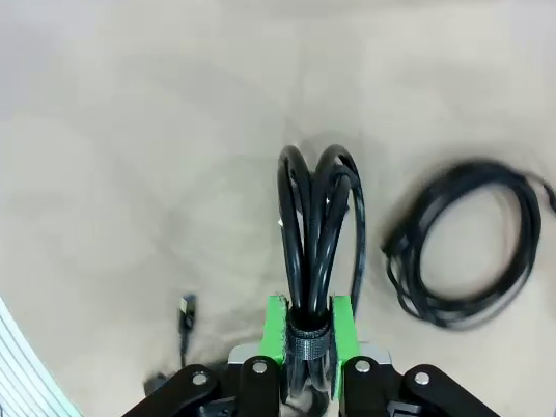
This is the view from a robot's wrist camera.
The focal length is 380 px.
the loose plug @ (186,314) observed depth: 29.2 cm
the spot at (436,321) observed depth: 28.7 cm
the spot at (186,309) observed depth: 29.1 cm
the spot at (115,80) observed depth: 23.1 cm
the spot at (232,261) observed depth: 27.9 cm
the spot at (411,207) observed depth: 26.9 cm
